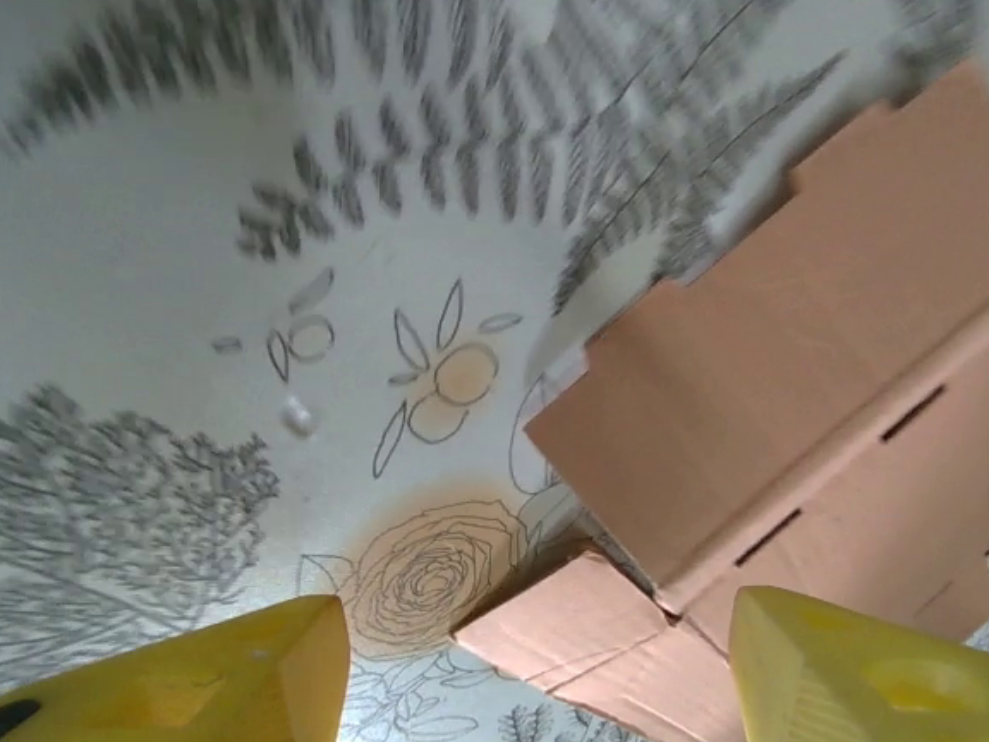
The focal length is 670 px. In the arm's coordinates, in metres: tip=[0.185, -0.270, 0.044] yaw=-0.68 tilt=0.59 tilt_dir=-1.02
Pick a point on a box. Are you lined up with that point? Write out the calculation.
Box: at (830, 411)
Spot straight below the gripper: (450, 500)
Offset right in the picture ≈ 0.063 m
Offset up in the picture ≈ 0.008 m
Picture right, in the arm's axes = (cos(yaw), sin(yaw)) = (cos(-0.68), sin(-0.68)) = (0.778, -0.629)
Picture up, in the arm's axes = (-sin(yaw), cos(yaw)) = (0.629, 0.778)
Move = offset right × picture right + offset up × picture up = 0.063 × (0.778, -0.629) + 0.008 × (0.629, 0.778) = (0.054, -0.033) m
Goal = tip + move = (0.185, -0.270) + (0.054, -0.033) = (0.239, -0.303) m
Distance to move = √(0.054² + (-0.033)²) = 0.063 m
Lined up (within 0.02 m)? 0.063 ≥ 0.02, so no
